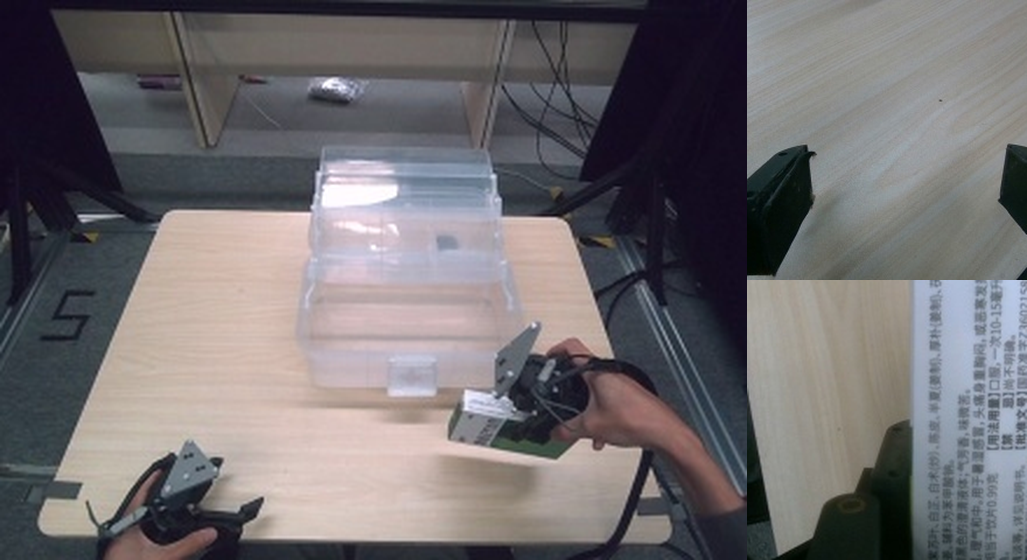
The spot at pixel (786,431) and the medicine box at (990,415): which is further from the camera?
the spot at pixel (786,431)
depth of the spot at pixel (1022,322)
approximately 2.5 in
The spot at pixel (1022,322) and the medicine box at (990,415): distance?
approximately 0.7 in
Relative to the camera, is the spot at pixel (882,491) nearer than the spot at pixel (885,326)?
yes
